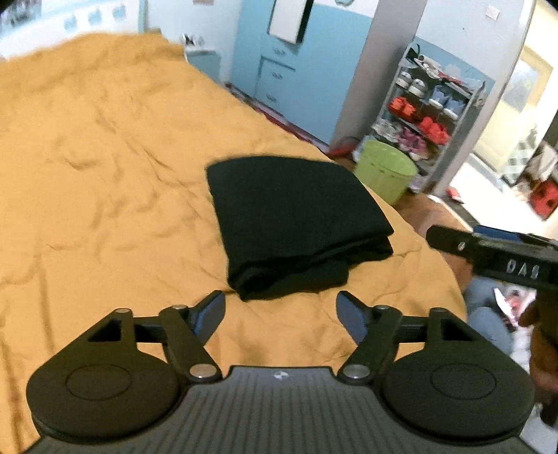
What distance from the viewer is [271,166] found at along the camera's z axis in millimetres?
373

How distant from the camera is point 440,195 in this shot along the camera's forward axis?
173.0 centimetres

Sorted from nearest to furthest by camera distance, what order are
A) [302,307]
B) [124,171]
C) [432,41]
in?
[302,307]
[124,171]
[432,41]

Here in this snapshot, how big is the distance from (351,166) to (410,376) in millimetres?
1778

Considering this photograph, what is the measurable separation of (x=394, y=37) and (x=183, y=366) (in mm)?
1813

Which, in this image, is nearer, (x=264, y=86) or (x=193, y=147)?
(x=193, y=147)

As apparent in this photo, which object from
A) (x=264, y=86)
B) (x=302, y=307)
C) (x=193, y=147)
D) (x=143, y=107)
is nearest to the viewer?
(x=302, y=307)

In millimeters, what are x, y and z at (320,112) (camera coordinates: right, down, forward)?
(261, -787, 1575)

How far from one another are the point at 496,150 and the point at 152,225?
3.925 m

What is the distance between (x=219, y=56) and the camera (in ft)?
4.820

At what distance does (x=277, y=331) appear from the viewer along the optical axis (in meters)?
0.247

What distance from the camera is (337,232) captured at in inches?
11.49

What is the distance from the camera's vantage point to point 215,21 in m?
1.548

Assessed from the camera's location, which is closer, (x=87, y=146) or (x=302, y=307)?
(x=302, y=307)

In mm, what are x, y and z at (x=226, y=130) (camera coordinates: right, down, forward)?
(-118, -219, 526)

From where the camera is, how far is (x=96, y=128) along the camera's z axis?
17.94 inches

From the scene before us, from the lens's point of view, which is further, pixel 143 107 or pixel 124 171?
pixel 143 107

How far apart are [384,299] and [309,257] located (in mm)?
120

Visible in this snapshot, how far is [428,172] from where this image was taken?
4.918ft

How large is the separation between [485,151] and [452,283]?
3.614 meters

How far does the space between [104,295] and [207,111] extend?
515mm

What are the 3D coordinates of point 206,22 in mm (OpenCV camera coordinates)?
(-595, -1667, 1512)

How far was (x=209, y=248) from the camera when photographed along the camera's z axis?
31.7 cm
